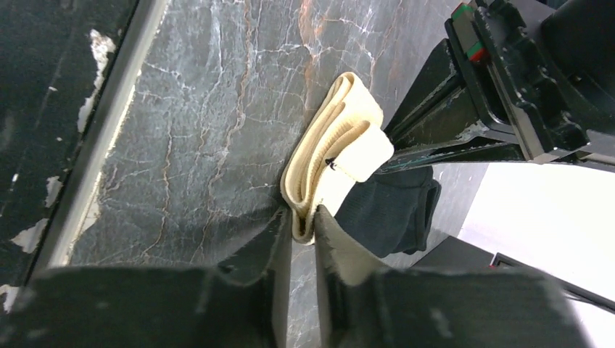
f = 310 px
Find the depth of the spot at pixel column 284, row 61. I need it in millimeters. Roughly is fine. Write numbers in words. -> one hundred twenty-two millimetres
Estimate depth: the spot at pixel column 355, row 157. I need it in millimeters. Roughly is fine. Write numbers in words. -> one hundred forty-one millimetres
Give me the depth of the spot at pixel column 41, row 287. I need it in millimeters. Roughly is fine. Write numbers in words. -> thirty-three millimetres
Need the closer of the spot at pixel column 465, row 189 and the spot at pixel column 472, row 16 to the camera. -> the spot at pixel column 472, row 16
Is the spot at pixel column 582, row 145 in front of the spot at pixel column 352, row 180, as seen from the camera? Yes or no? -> yes
